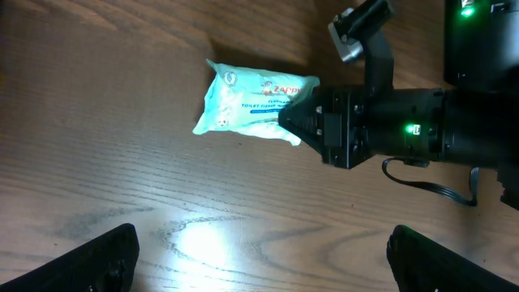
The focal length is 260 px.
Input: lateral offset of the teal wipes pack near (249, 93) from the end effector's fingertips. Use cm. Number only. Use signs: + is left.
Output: 1.2
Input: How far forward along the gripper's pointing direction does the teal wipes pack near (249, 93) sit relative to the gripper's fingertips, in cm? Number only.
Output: 19.3
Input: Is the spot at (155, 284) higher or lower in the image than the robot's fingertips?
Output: lower
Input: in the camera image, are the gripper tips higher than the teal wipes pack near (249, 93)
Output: no
